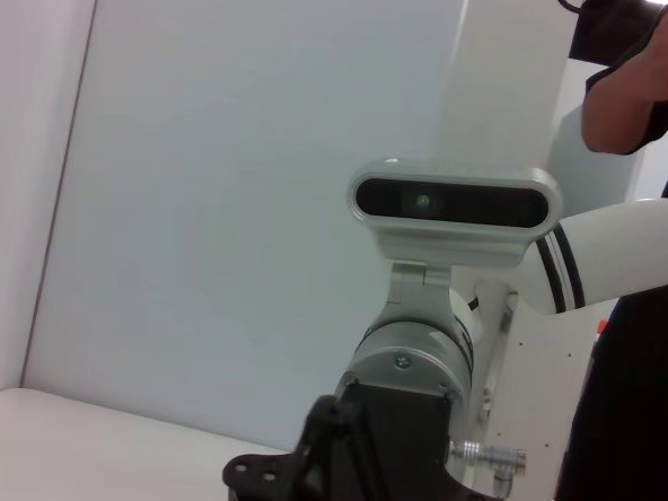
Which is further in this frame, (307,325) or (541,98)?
(541,98)

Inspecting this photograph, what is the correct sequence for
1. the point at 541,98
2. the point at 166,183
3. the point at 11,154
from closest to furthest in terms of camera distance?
the point at 11,154 → the point at 166,183 → the point at 541,98

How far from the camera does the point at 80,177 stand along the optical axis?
755 mm

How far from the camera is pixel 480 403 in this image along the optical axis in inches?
70.80

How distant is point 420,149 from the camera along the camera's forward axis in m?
0.727

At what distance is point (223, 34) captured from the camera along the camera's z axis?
0.738 meters

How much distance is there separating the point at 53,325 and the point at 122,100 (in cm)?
26.0

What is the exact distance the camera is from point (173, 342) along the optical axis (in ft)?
2.465

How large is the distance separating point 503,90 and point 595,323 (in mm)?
646

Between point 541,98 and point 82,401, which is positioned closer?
point 82,401

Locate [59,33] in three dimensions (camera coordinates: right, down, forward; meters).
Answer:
(-0.277, -0.219, 0.698)

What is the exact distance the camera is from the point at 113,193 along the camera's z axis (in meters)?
0.753

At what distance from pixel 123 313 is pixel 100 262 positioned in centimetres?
6.1

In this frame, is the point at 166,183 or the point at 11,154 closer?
the point at 11,154

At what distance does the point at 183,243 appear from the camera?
74.7 cm

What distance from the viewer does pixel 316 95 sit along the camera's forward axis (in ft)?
2.398

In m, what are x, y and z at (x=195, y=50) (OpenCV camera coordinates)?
(-0.148, -0.215, 0.741)

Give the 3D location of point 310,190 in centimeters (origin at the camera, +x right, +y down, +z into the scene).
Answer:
(-2.5, -6.5, 73.5)

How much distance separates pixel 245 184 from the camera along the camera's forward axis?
0.740m

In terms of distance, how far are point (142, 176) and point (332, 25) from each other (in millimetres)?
260

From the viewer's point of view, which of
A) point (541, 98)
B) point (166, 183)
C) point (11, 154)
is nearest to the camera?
point (11, 154)

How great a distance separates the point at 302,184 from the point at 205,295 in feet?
0.527

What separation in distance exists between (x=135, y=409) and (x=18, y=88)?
0.352m
